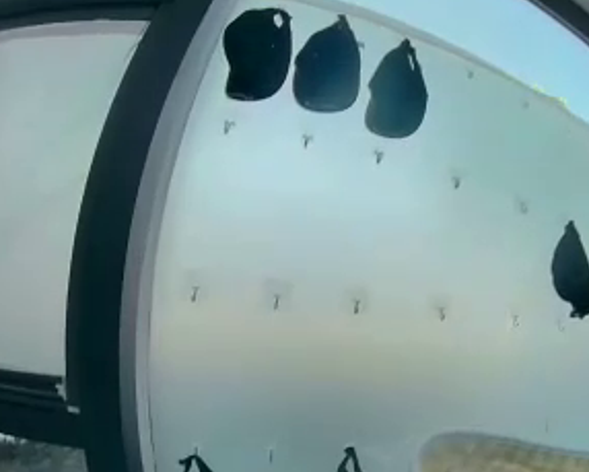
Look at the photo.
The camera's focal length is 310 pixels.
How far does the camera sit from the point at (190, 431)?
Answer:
~547 millimeters
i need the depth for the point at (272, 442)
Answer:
~544 millimeters
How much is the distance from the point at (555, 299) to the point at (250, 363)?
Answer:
~779 millimeters
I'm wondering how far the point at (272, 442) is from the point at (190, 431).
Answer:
~158 millimeters
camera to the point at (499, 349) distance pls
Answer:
~591 millimeters
